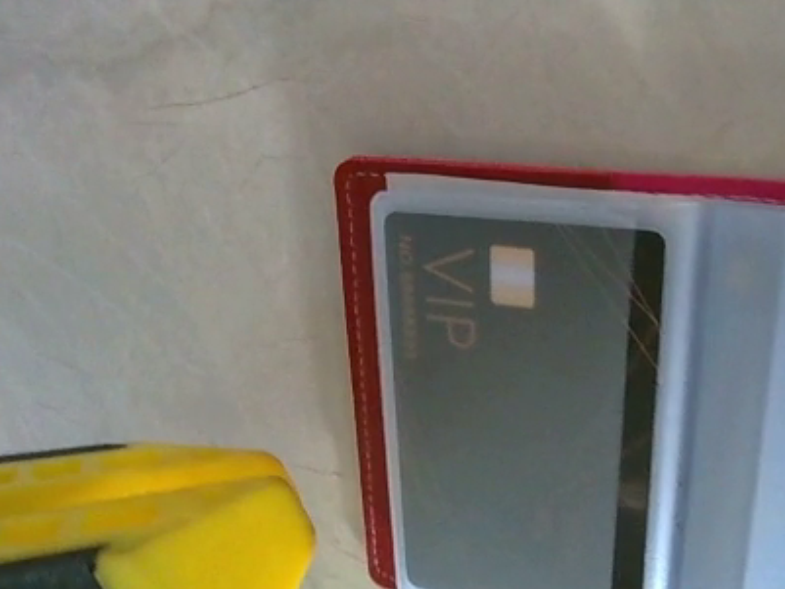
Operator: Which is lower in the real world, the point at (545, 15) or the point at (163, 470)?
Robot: the point at (545, 15)
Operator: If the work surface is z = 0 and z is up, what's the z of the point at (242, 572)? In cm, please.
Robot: approx. 6.0 centimetres
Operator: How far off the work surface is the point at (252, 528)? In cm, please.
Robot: approx. 5.4 centimetres
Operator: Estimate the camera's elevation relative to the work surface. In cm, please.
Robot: approx. 13.7 centimetres
